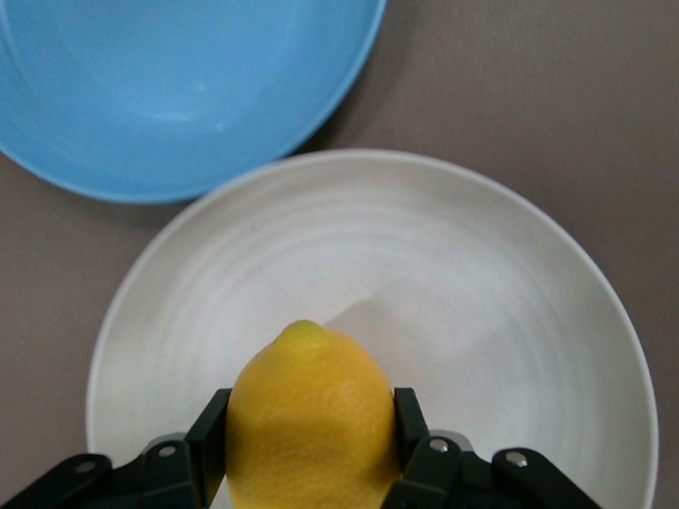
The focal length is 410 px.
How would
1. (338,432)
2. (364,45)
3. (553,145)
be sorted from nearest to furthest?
(338,432)
(364,45)
(553,145)

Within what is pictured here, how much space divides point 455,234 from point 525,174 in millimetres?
46

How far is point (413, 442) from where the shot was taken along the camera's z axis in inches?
4.67

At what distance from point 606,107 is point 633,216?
51 millimetres

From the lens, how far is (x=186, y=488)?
90 mm

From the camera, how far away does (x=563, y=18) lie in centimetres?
18.1

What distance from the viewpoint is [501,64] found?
184 millimetres

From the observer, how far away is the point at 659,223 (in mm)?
183

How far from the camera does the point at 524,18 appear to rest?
18.2 centimetres

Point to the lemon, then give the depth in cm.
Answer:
(310, 418), 12.2 cm

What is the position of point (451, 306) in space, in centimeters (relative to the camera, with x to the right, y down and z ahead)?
(4.8, 2.2, 18.0)

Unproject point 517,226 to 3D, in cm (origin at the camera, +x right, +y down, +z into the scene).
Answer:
(7.2, -1.2, 16.8)

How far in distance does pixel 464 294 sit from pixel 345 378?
0.074m

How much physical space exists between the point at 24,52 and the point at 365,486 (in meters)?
0.226

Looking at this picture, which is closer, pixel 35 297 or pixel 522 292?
pixel 522 292

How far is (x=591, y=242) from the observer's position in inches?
7.28

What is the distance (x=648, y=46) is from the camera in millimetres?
179

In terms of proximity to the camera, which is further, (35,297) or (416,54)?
(35,297)
